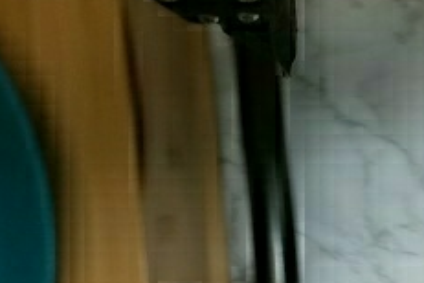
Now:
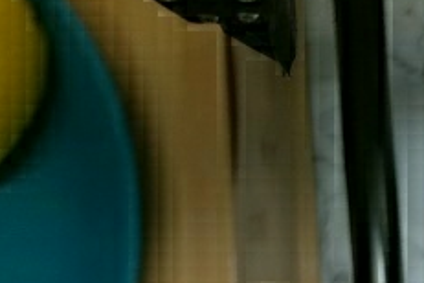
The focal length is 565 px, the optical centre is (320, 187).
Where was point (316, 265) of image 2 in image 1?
[223, 262]
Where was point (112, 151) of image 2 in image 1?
[31, 161]
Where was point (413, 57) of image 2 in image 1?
[311, 73]
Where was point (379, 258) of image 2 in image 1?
[277, 254]
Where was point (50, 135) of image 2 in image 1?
out of view
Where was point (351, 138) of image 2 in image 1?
[253, 149]
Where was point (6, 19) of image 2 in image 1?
out of view
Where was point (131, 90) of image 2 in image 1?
[47, 104]
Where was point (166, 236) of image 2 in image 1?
[81, 238]
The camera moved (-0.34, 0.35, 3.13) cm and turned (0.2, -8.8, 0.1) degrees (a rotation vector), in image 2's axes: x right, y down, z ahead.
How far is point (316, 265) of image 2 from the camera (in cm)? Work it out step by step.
In image 1: (223, 262)
Lens distortion: small
Corrected for the turn = (223, 262) rotated by (-0.2, 8.8, -0.1) degrees = (311, 263)
Disparity in x = 311 - 316 = -5 px, too small to triangulate
Depth ~ 30.9 cm
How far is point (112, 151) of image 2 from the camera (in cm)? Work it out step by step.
In image 1: (31, 161)
Lens distortion: small
Corrected for the turn = (31, 161) rotated by (-0.2, 8.8, -0.1) degrees = (133, 165)
Disparity in x = 133 - 112 = 21 px
Pixels from centre = 133 - 320 = -187 px
Depth = (focal length * move right - pixels from centre * move ahead) / disparity = (565 * (-0.34) - (-187) * 3.13) / 21 = (-192.1 - (-585.31)) / 21 = 393.21 / 21 = 18.7 cm
